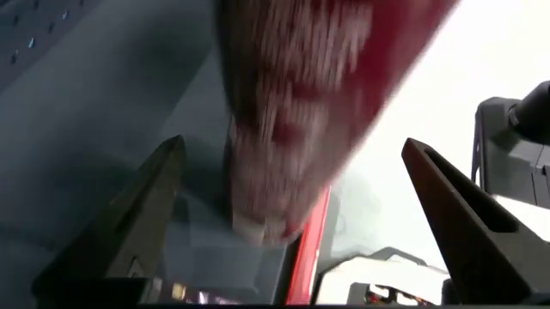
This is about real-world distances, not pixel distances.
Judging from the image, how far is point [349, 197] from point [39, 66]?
about 1.151 meters
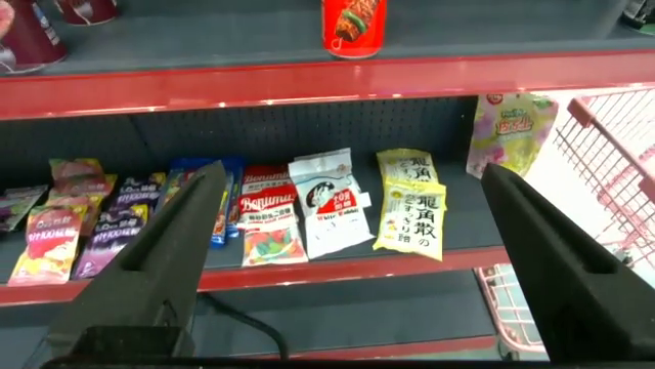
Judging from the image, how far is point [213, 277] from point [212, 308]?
about 0.405 meters
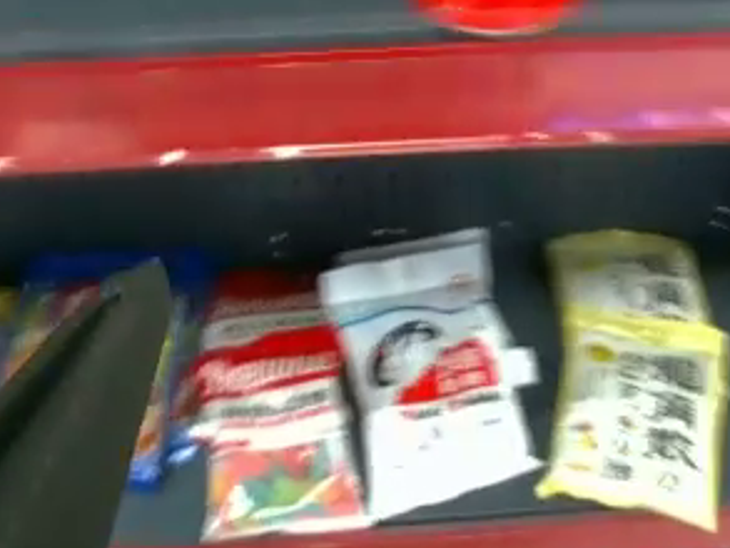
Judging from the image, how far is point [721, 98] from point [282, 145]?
about 0.172 meters
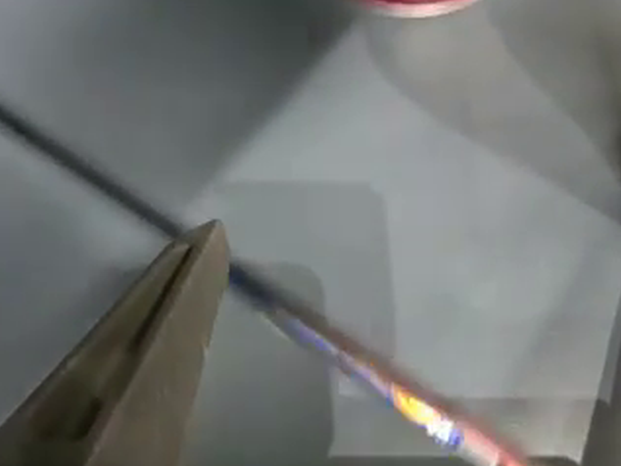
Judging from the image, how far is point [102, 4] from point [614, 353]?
about 0.158 meters
